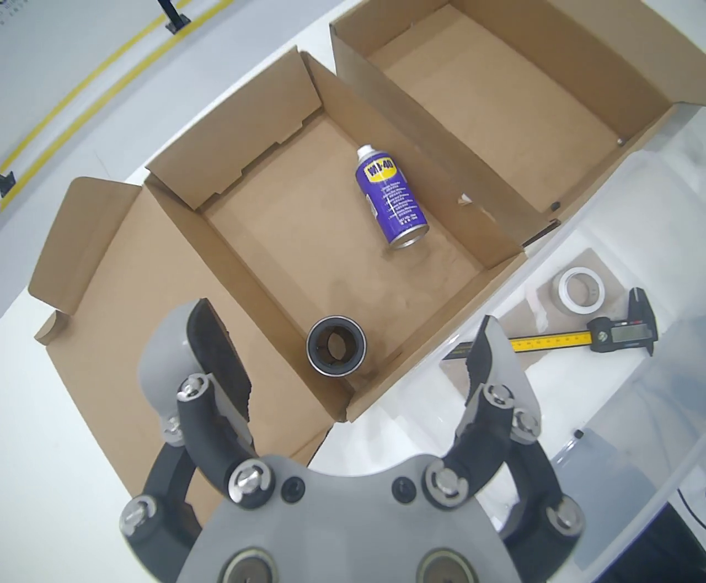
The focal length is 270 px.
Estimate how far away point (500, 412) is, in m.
0.077
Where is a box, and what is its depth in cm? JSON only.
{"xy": [251, 215], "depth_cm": 31.8}
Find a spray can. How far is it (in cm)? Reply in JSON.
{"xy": [398, 213], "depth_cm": 25.7}
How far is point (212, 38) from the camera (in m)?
1.373
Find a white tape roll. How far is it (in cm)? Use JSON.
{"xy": [594, 296], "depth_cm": 26.3}
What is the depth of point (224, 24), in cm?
137.9
